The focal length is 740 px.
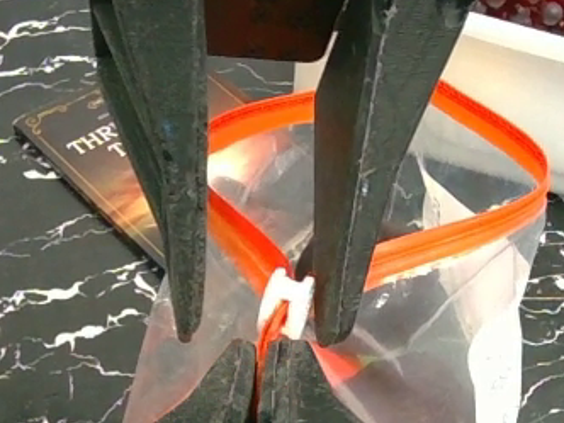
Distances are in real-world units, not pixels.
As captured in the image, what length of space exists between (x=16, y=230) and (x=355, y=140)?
0.385 meters

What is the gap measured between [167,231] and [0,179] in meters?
0.402

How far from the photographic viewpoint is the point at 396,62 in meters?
0.149

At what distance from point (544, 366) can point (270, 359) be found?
38.3 cm

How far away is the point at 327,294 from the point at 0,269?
354mm

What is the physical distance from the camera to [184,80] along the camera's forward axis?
14.4 centimetres

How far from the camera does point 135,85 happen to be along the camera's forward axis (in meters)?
0.146

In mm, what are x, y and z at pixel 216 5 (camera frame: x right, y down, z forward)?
(-16, -49, 182)

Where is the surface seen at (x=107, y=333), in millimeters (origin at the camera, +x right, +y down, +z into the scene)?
(-106, 75, 446)

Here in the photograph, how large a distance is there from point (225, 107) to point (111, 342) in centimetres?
21.0

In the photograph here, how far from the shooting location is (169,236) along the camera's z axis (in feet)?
0.507

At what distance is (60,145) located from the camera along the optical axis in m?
0.534

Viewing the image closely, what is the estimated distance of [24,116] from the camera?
550mm

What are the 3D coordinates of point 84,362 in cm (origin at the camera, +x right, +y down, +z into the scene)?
(-11.7, 9.0, 43.2)

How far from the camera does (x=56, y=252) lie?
48.2cm

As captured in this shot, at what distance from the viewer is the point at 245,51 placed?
0.198 meters

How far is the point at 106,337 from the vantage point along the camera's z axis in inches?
17.53
